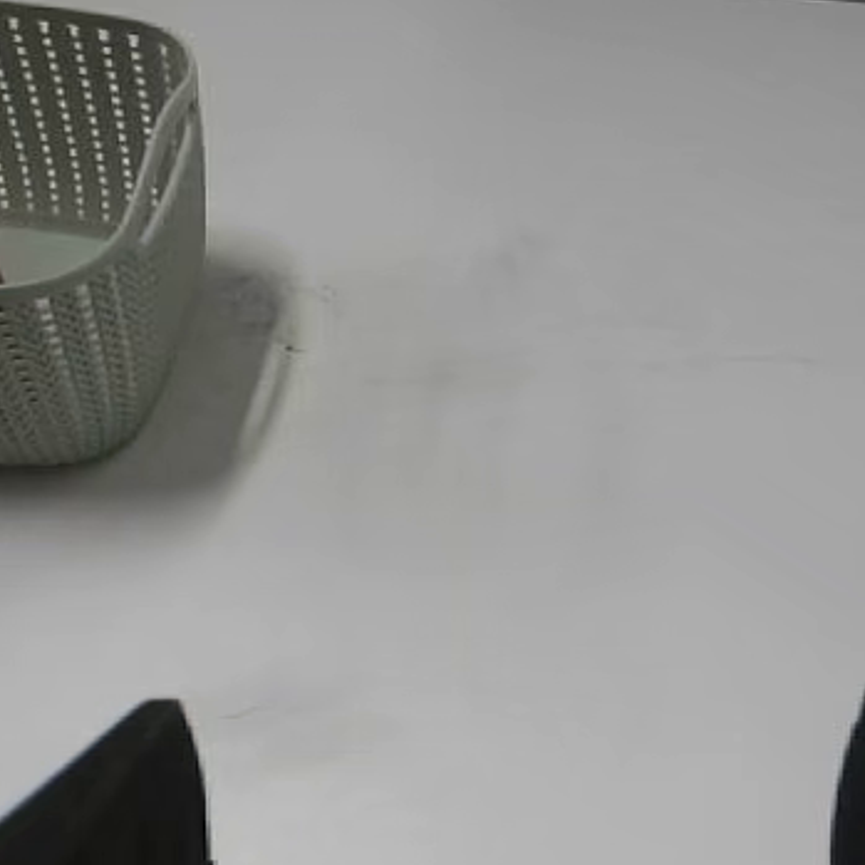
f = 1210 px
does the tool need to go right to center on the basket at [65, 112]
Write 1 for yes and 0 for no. 0
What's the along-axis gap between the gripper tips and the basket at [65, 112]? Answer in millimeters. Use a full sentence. Projected onto the approach axis, the distance from the fingertips to the basket at [65, 112] comes to 372 millimeters.
